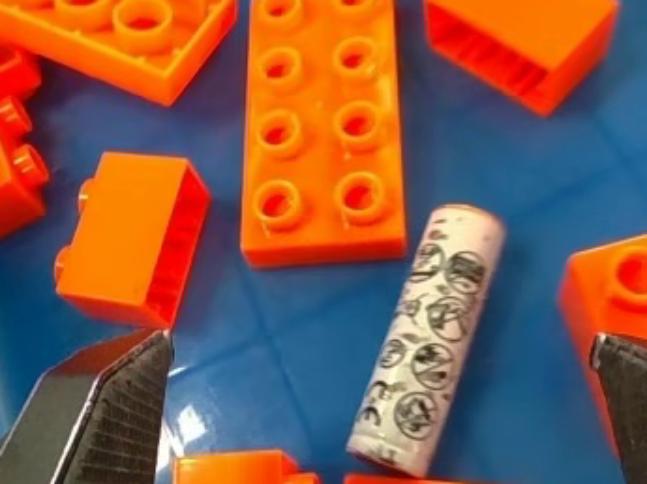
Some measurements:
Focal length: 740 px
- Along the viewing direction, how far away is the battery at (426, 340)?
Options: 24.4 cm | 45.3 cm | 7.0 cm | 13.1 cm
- 13.1 cm
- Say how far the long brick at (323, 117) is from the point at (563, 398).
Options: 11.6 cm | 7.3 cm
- 7.3 cm
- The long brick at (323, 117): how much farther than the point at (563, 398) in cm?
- 2.4 cm
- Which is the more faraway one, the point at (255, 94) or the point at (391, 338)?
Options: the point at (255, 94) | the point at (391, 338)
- the point at (255, 94)
